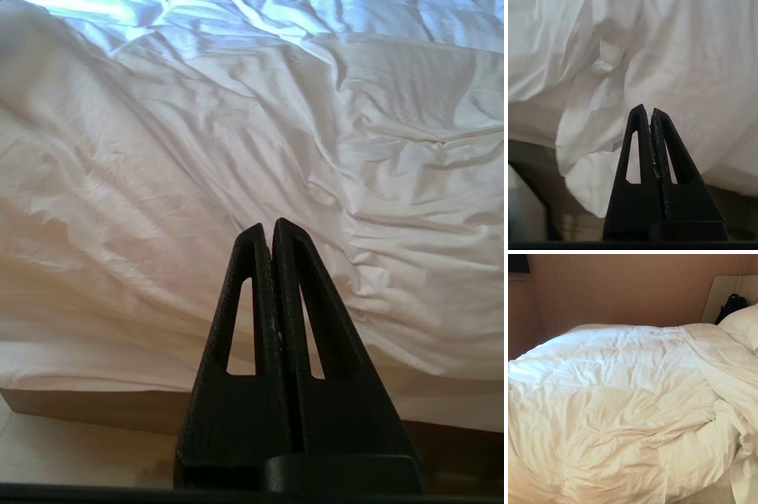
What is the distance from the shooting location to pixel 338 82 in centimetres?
54.3

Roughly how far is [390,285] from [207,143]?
8.37 inches

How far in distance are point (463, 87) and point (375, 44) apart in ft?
0.435

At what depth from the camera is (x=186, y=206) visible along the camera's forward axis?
391 mm

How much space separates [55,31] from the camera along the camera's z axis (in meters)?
0.504

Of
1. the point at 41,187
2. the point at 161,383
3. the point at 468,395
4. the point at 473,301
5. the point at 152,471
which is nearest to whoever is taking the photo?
the point at 473,301

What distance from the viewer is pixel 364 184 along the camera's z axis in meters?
0.419

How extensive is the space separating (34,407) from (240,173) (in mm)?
654

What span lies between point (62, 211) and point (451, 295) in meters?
0.344

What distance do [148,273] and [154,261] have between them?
0.049ft

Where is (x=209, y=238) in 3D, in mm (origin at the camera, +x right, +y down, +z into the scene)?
(-37, -10, 389)

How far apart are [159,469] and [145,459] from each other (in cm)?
3.0

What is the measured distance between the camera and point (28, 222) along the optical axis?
41.4cm

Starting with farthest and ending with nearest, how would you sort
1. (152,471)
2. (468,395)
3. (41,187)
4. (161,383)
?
(152,471) > (161,383) > (468,395) > (41,187)

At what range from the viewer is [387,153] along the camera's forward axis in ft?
1.456

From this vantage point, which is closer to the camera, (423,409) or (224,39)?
(423,409)

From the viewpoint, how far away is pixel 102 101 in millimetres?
433

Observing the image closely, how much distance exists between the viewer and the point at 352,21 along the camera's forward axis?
29.85 inches

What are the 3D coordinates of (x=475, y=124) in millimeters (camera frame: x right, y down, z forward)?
(235, -135, 499)

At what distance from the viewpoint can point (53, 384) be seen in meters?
0.557

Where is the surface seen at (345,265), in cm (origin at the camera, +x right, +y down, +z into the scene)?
(8.0, 1.2, 40.4)

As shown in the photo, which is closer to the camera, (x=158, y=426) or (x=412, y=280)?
(x=412, y=280)

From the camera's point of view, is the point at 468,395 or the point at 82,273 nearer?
the point at 82,273
